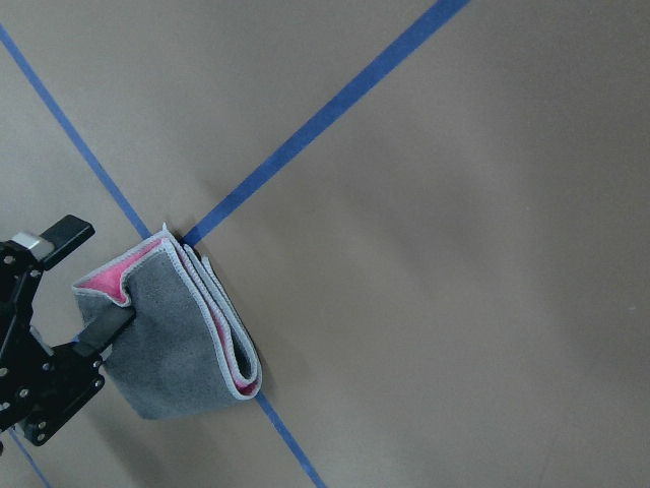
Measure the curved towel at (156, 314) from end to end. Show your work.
Physical size ~ 13.2 cm
Edges: (124, 253), (207, 409)
Size in pixels = sqrt((207 - 124)**2 + (409 - 253)**2) = 177 px
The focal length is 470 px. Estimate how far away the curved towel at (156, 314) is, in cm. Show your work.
Distance from the camera = focal length * physical size / size in pixels = 470 * 13.2 / 177 = 35.1 cm
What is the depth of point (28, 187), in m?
0.391
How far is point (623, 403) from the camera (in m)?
0.237
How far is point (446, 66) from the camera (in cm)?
22.4
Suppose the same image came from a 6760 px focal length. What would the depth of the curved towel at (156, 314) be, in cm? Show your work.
Distance from the camera = focal length * physical size / size in pixels = 6760 * 13.2 / 177 = 504.1 cm
